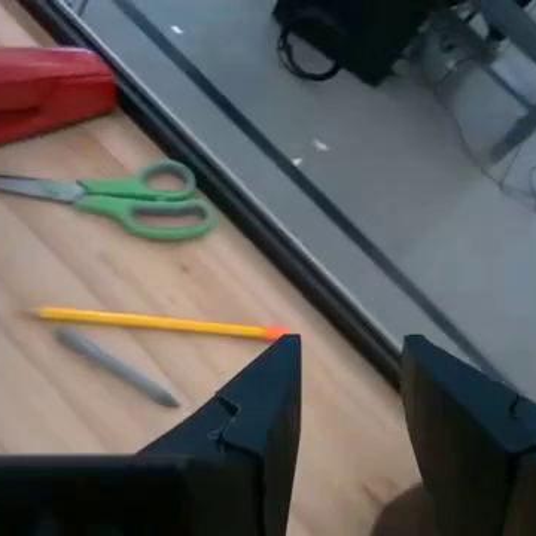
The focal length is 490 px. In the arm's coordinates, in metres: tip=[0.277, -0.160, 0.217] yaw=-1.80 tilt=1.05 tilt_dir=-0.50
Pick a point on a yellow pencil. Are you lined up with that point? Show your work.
Yellow pencil: at (158, 323)
Going straight down, the gripper lands at: (163, 516)
Error right in the image ≈ -0.026 m
Error up in the image ≈ 0.117 m
Image right, in the arm's axes = (cos(yaw), sin(yaw)) = (cos(-1.80), sin(-1.80)) = (-0.227, -0.974)
Image up, in the arm's axes = (-sin(yaw), cos(yaw)) = (0.974, -0.227)
Move = error right × image right + error up × image up = -0.026 × (-0.227, -0.974) + 0.117 × (0.974, -0.227) = (0.120, -0.001) m
Goal = tip + move = (0.277, -0.160) + (0.120, -0.001) = (0.397, -0.161) m
Length of the move = √(0.120² + (-0.001)²) = 0.120 m
Lined up (within 0.02 m)? 0.120 ≥ 0.02, so no
